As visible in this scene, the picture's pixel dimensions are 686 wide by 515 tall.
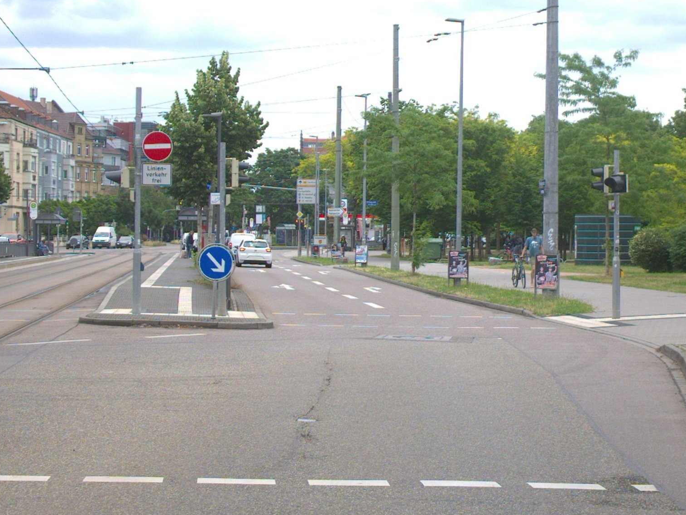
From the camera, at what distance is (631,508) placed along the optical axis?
9.23 metres

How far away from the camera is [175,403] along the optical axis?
14586mm

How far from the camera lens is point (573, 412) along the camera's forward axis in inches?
585

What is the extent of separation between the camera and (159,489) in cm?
952

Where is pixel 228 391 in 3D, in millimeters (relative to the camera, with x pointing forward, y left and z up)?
(15774, 1162, -1355)

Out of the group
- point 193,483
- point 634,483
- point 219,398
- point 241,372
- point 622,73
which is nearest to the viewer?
point 193,483

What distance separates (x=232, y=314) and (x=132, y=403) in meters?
16.8

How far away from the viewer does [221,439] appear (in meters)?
12.0

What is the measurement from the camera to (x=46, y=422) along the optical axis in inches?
506

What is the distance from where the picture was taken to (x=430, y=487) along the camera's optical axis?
9900 mm

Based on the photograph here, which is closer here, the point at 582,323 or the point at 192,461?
the point at 192,461

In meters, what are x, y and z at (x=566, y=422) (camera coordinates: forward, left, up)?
(13.89, -2.00, -1.47)

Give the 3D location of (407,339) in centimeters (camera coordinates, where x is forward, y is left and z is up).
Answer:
(2565, -107, -135)

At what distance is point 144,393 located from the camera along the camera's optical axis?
15380mm

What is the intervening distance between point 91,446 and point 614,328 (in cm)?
1963

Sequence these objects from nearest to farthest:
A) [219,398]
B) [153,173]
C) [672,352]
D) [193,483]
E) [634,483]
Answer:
[193,483] → [634,483] → [219,398] → [672,352] → [153,173]

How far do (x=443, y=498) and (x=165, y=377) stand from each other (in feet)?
27.5

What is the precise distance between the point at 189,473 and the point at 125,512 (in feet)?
5.55

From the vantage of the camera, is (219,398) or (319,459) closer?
(319,459)

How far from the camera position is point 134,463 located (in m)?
10.7

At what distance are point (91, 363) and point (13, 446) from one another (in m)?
7.71

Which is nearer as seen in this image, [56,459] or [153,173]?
[56,459]

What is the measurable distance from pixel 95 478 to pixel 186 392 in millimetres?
5788
